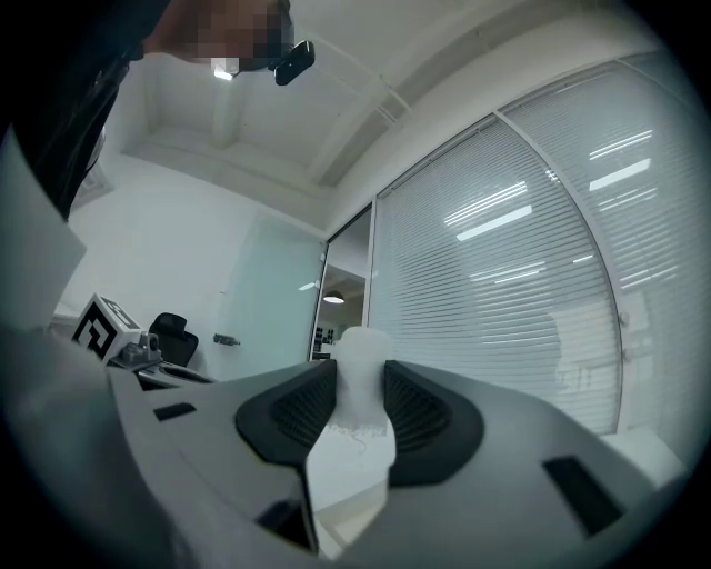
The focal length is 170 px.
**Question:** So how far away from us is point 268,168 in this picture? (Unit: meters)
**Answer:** Point 268,168 sits about 1.834 meters away.

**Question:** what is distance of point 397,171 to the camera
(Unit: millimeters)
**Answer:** I'd say 1146 millimeters.

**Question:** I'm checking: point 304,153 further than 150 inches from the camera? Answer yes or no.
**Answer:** No

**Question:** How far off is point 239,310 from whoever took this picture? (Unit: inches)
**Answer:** It's roughly 51.5 inches from the lens.

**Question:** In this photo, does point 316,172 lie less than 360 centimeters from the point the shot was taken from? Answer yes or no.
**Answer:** Yes

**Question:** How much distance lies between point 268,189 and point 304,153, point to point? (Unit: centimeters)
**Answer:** My estimate is 71.1 centimeters.

